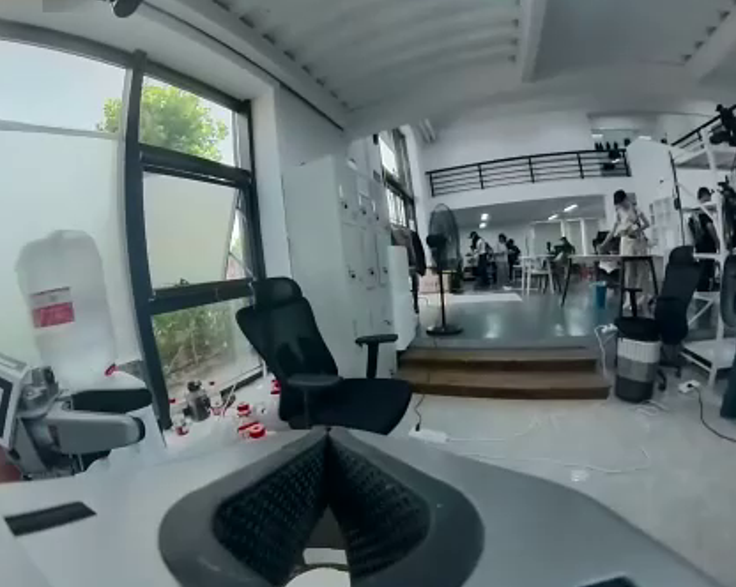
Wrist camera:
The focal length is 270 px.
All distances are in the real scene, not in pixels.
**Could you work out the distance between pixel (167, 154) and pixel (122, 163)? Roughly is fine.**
0.3 m or so.

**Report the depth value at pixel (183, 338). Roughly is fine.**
Looks like 1.4 m.

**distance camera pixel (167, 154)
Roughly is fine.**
Approximately 1.2 m.

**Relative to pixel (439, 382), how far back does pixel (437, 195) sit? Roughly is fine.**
3.1 m more distance.

